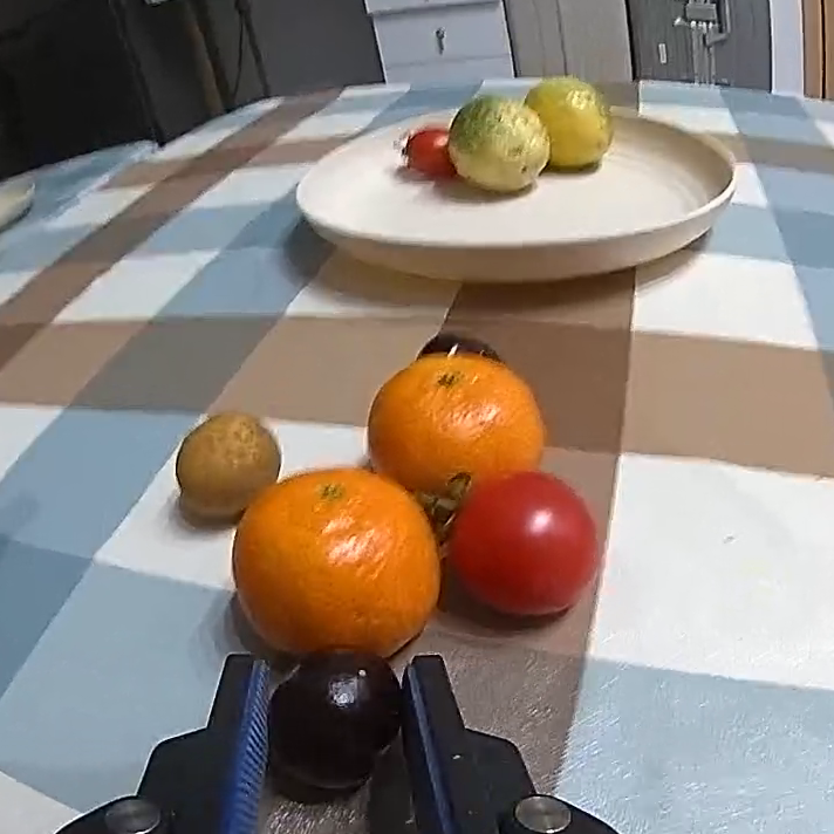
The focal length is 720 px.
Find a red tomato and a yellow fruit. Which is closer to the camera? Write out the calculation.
Red tomato: at (521, 548), depth ≈ 13.4 cm
Yellow fruit: at (567, 104), depth ≈ 29.3 cm
Compare the depths: 13.4 < 29.3
Closer: red tomato
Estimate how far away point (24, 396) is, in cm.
27.5
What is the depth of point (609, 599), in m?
0.147
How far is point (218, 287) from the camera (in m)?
0.305
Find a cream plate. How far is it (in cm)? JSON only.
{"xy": [658, 190], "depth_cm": 28.7}
